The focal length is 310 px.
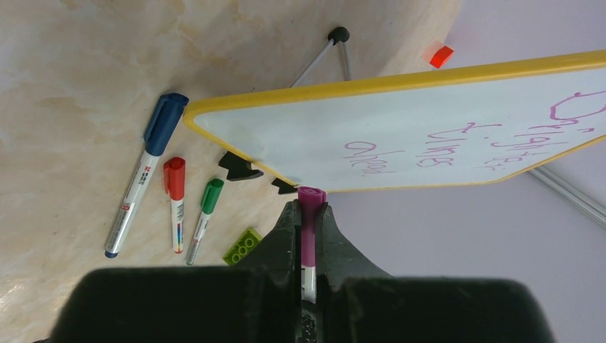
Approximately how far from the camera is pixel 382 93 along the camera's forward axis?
0.15 meters

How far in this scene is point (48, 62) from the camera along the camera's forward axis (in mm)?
123

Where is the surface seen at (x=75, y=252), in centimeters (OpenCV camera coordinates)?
(-15.9, 5.6, 20.9)

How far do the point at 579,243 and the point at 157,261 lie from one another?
89.9 cm

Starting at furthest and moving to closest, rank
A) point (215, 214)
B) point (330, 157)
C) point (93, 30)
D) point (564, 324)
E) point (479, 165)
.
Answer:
point (564, 324) > point (215, 214) > point (479, 165) > point (330, 157) > point (93, 30)

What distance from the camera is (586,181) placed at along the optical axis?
2.291 ft

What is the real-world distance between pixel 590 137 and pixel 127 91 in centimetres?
31.0

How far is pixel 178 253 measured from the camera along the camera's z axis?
318mm

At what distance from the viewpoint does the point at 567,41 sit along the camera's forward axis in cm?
48.9

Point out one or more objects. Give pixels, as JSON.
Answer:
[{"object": "green brick", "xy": [241, 246]}]

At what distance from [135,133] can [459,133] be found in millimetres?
209

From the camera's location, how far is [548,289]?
2.318ft

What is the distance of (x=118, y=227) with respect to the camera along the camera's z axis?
0.710ft

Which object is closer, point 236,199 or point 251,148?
point 251,148

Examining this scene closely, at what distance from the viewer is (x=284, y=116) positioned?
17.0 centimetres

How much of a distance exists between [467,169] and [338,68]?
180 mm

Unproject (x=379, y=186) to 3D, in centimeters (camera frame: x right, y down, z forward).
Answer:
(10.2, 2.1, 44.0)

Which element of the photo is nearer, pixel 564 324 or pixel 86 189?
pixel 86 189
